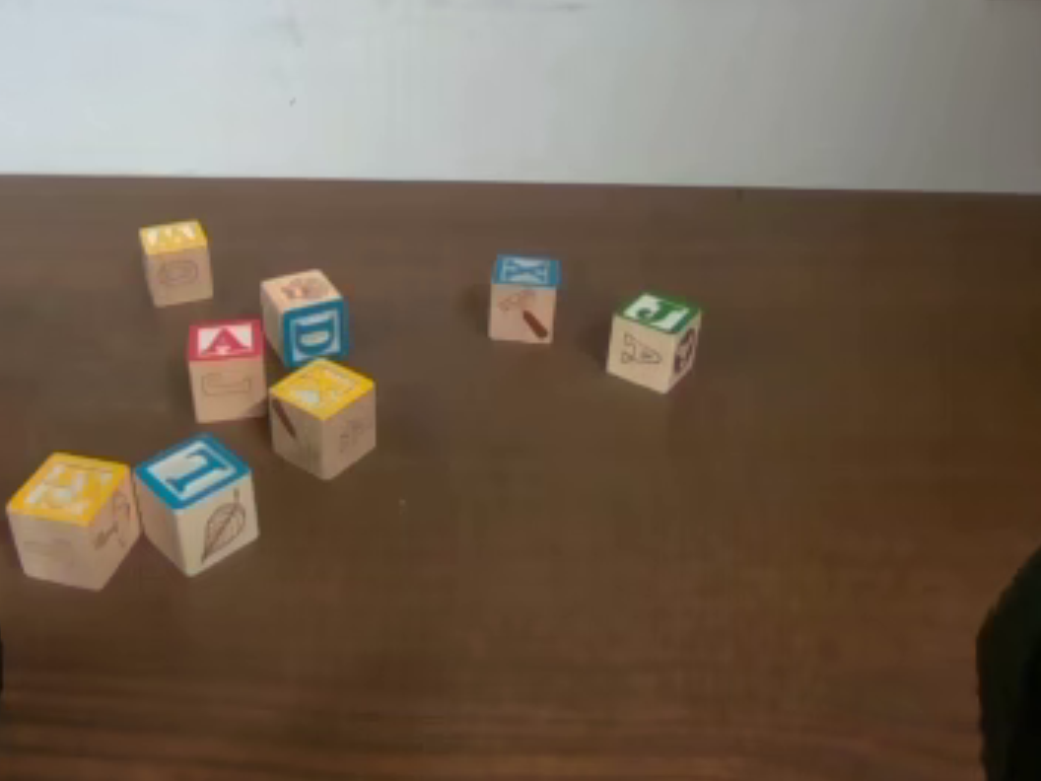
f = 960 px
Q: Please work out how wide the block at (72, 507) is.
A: 4.5 cm
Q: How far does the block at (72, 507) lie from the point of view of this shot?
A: 31.4 cm
